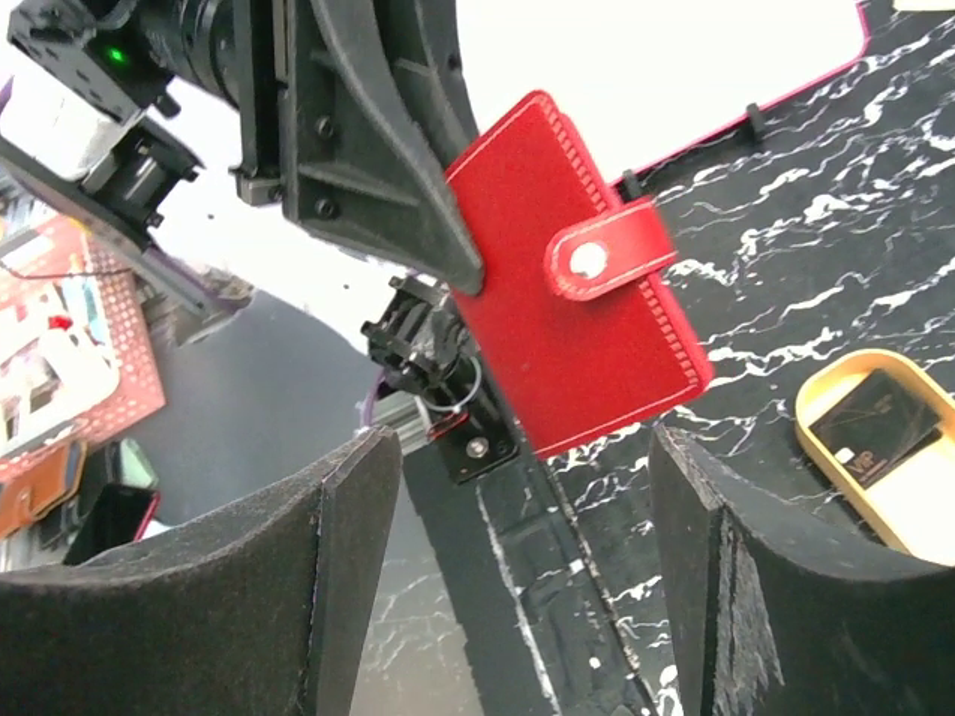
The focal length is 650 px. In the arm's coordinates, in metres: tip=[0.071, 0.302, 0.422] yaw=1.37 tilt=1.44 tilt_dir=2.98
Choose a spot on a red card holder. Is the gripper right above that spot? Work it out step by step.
Red card holder: pixel (586, 337)
Where the gripper would land: (689, 665)
Error right in the picture ≈ 0.009 m (measured in the arm's xy plane; from this camera angle, the point appears left of the landing spot)
Error up in the picture ≈ 0.052 m
Picture right, in the arm's axes = (cos(yaw), sin(yaw)) = (cos(1.37), sin(1.37)) = (0.199, 0.980)
Picture up, in the arm's axes = (-sin(yaw), cos(yaw)) = (-0.980, 0.199)
Move = error right · picture right + error up · picture up = 0.009 · (0.199, 0.980) + 0.052 · (-0.980, 0.199) = (-0.049, 0.019) m
New position = tip + move = (0.071, 0.302) + (-0.049, 0.019) = (0.022, 0.321) m
Length of the move = √((-0.049)² + 0.019²) = 0.053 m
Lined up (within 0.02 m)? 0.053 ≥ 0.02, so no
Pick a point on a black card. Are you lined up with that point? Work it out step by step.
Black card: pixel (877, 427)
Where the gripper would land: (689, 665)
Error right in the picture ≈ 0.167 m
Error up in the picture ≈ 0.156 m
Picture right, in the arm's axes = (cos(yaw), sin(yaw)) = (cos(1.37), sin(1.37)) = (0.199, 0.980)
Picture up, in the arm's axes = (-sin(yaw), cos(yaw)) = (-0.980, 0.199)
Move = error right · picture right + error up · picture up = 0.167 · (0.199, 0.980) + 0.156 · (-0.980, 0.199) = (-0.120, 0.195) m
New position = tip + move = (0.071, 0.302) + (-0.120, 0.195) = (-0.049, 0.497) m
Length of the move = √((-0.120)² + 0.195²) = 0.229 m
Lined up (within 0.02 m)? 0.229 ≥ 0.02, so no
